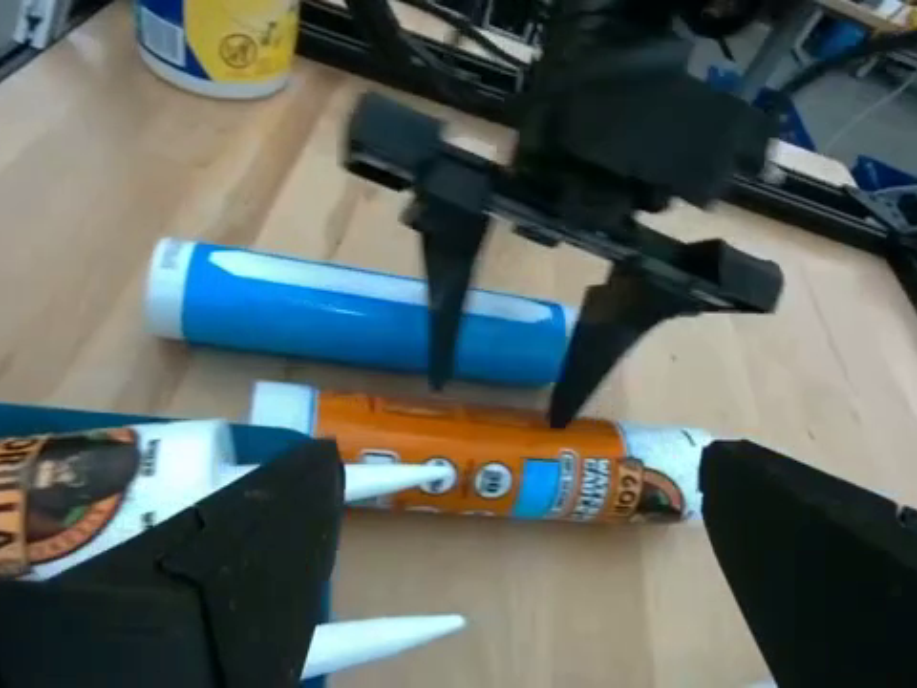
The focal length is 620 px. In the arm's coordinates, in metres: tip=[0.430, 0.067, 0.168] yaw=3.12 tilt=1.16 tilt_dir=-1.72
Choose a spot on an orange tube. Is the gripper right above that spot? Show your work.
Orange tube: pixel (478, 476)
Where the gripper would land: (407, 639)
Gap right in the image ≈ 0.032 m
Gap up in the image ≈ 0.082 m
Image right, in the arm's axes = (cos(yaw), sin(yaw)) = (cos(3.12), sin(3.12)) = (-1.000, 0.022)
Image up, in the arm's axes = (-sin(yaw), cos(yaw)) = (-0.022, -1.000)
Move = gap right × image right + gap up × image up = 0.032 × (-1.000, 0.022) + 0.082 × (-0.022, -1.000) = (-0.034, -0.081) m
New position = tip + move = (0.430, 0.067) + (-0.034, -0.081) = (0.396, -0.014) m
Distance to move = √((-0.034)² + (-0.081)²) = 0.088 m
Lined up (within 0.02 m)? 0.088 ≥ 0.02, so no
